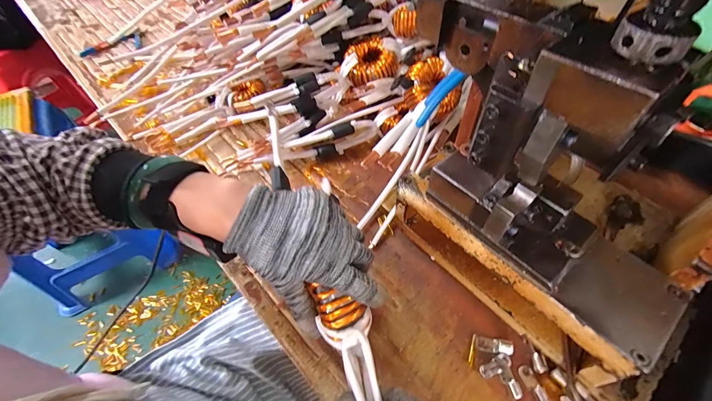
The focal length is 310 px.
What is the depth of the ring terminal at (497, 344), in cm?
30.4
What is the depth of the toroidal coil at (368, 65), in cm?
47.4
